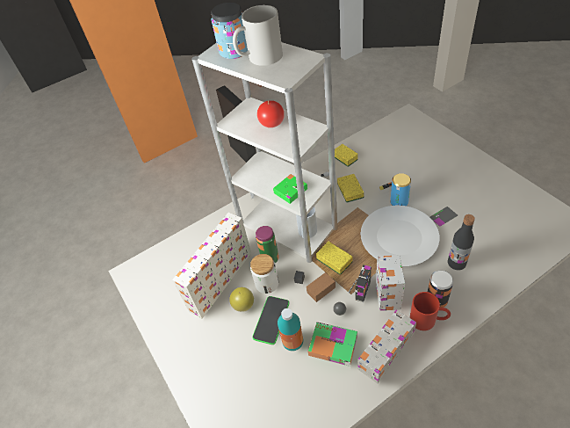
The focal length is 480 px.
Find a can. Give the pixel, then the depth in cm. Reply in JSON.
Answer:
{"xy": [441, 286], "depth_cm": 140.3}

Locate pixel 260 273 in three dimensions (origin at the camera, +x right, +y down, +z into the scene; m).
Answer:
(-0.077, 0.186, 1.503)

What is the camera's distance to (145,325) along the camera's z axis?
5.134ft

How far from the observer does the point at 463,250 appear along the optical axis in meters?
1.49

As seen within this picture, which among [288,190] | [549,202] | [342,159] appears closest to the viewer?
[288,190]

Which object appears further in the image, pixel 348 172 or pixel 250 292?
pixel 348 172

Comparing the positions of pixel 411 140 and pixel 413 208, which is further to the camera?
pixel 411 140

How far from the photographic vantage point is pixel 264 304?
1.56 metres

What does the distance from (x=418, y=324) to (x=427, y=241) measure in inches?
12.96

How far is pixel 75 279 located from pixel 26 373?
513mm

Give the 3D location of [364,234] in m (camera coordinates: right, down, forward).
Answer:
(0.277, 0.071, 1.684)

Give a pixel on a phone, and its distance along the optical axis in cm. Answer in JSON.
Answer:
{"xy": [269, 320], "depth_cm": 151.9}

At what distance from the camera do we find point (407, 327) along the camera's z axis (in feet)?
4.55

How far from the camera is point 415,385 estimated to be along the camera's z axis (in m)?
2.02

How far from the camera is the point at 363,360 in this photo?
4.389 ft

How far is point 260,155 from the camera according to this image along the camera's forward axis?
5.473ft

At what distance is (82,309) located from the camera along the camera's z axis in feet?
7.99

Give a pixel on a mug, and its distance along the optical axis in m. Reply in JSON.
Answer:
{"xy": [261, 35], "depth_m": 1.143}

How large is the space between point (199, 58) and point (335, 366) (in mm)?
942

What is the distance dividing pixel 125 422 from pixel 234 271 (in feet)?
3.09

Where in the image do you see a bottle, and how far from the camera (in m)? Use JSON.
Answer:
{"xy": [290, 330], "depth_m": 1.360}
